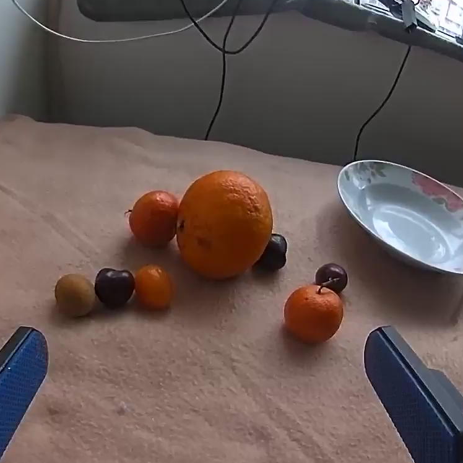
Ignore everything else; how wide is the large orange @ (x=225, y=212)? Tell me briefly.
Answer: 6.2cm wide.
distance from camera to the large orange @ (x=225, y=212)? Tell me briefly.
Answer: Around 23.2cm.
